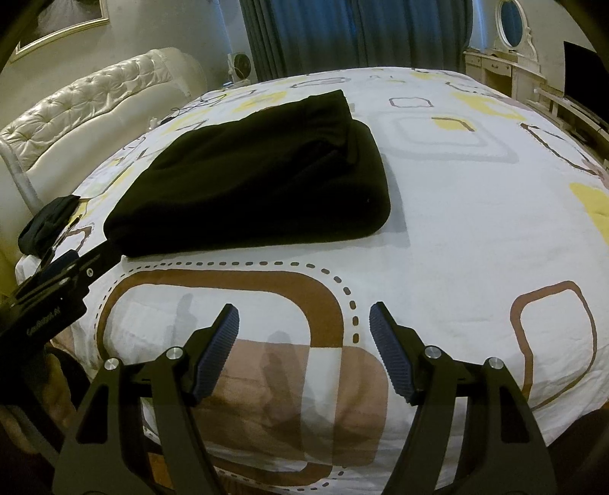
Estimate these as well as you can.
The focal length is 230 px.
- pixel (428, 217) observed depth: 18.2 cm
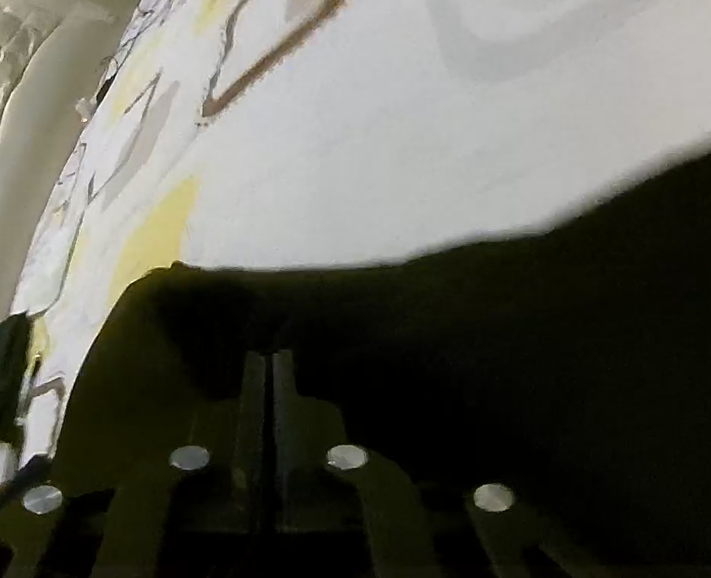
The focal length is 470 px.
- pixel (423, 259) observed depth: 18.6 cm
